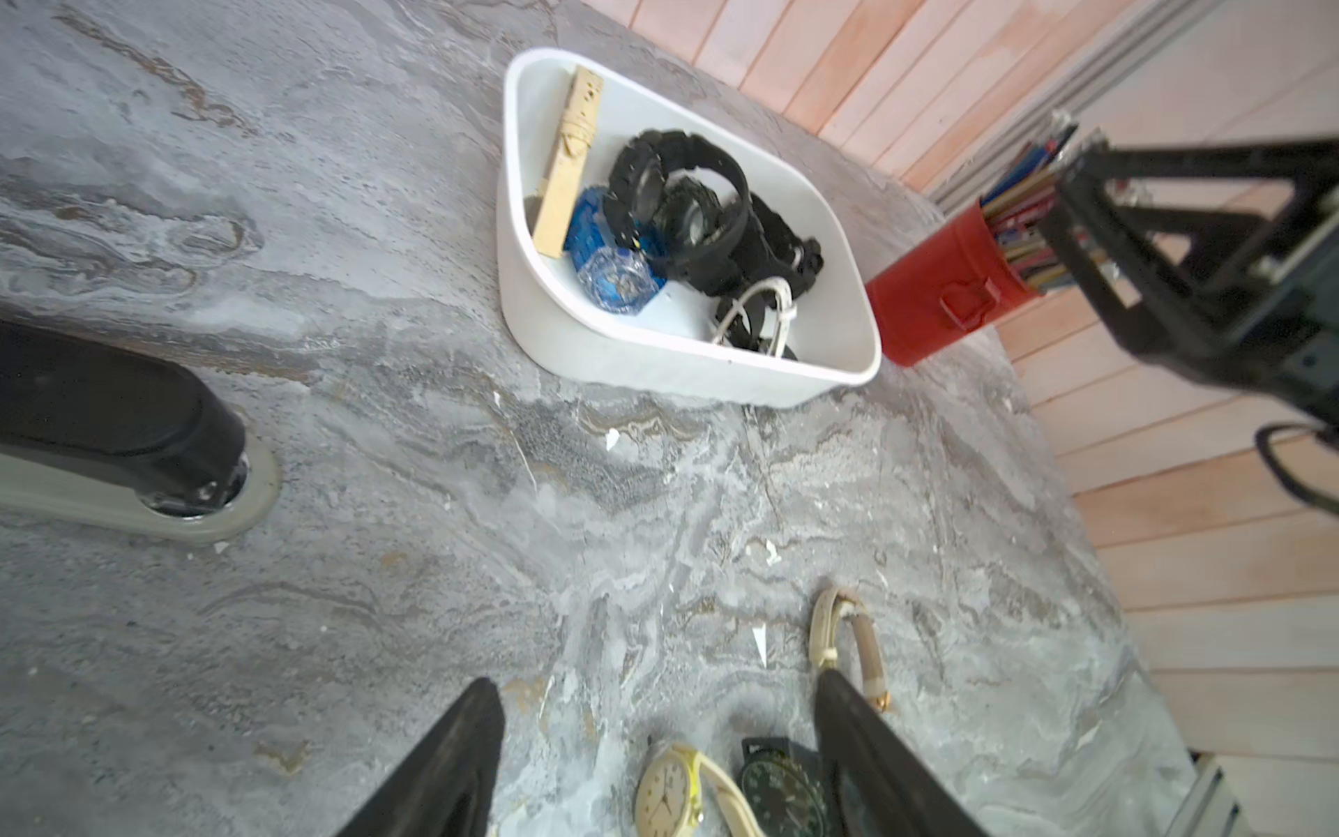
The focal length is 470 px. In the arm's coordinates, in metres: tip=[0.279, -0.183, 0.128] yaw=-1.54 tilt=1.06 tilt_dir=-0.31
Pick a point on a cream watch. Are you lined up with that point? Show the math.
Cream watch: at (667, 806)
Spot straight below the gripper: (506, 696)
Offset right in the image ≈ 0.063 m
Offset up in the image ≈ -0.036 m
Image right, in the arm's axes = (cos(yaw), sin(yaw)) = (cos(-1.54), sin(-1.54)) = (0.031, -1.000)
Image up, in the arm's axes = (-sin(yaw), cos(yaw)) = (1.000, 0.031)
Move = offset right × image right + offset up × image up = 0.063 × (0.031, -1.000) + (-0.036) × (1.000, 0.031) = (-0.034, -0.064) m
Target = tip + move = (0.279, -0.183) + (-0.034, -0.064) = (0.245, -0.247) m
Length of the move = √((-0.034)² + (-0.064)²) = 0.072 m
Lined up (within 0.02 m)? 0.072 ≥ 0.02, so no
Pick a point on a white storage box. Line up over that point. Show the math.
White storage box: at (648, 350)
Spot straight below the gripper: (506, 696)
Offset right in the image ≈ 0.027 m
Offset up in the image ≈ 0.124 m
Image right, in the arm's axes = (cos(yaw), sin(yaw)) = (cos(-1.54), sin(-1.54)) = (0.031, -1.000)
Image up, in the arm's axes = (-sin(yaw), cos(yaw)) = (1.000, 0.031)
Move = offset right × image right + offset up × image up = 0.027 × (0.031, -1.000) + 0.124 × (1.000, 0.031) = (0.125, -0.023) m
Target = tip + move = (0.279, -0.183) + (0.125, -0.023) = (0.404, -0.206) m
Length of the move = √(0.125² + (-0.023)²) = 0.127 m
Lined up to begin with (within 0.02 m)? 0.127 ≥ 0.02, so no
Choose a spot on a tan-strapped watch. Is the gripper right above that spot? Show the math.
Tan-strapped watch: at (839, 602)
Spot straight below the gripper: (506, 696)
Offset right in the image ≈ 0.188 m
Offset up in the image ≈ 0.045 m
Image right, in the arm's axes = (cos(yaw), sin(yaw)) = (cos(-1.54), sin(-1.54)) = (0.031, -1.000)
Image up, in the arm's axes = (-sin(yaw), cos(yaw)) = (1.000, 0.031)
Move = offset right × image right + offset up × image up = 0.188 × (0.031, -1.000) + 0.045 × (1.000, 0.031) = (0.051, -0.187) m
Target = tip + move = (0.279, -0.183) + (0.051, -0.187) = (0.330, -0.370) m
Length of the move = √(0.051² + (-0.187)²) = 0.194 m
Lined up (within 0.02 m)? 0.194 ≥ 0.02, so no
